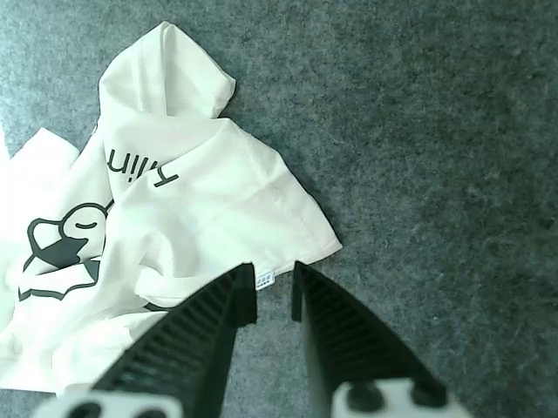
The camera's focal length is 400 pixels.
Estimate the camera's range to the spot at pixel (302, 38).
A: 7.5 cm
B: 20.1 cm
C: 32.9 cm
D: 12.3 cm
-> B
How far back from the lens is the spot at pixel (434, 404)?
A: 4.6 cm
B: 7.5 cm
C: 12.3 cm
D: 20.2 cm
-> B
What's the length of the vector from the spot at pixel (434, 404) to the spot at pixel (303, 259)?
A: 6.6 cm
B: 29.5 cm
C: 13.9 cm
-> C
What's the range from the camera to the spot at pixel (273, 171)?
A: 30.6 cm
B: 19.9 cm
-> B
